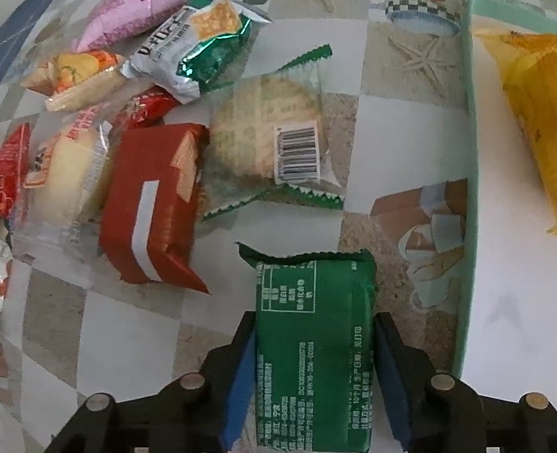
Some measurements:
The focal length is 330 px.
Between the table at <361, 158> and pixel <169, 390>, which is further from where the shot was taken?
The table at <361, 158>
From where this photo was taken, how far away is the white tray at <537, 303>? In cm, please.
10.4 centimetres
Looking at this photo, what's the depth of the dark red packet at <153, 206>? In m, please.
0.130 metres
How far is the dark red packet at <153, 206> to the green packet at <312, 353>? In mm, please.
86 millimetres
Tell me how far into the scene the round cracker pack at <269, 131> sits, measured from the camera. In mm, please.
133 millimetres
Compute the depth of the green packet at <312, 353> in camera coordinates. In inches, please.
4.1 inches
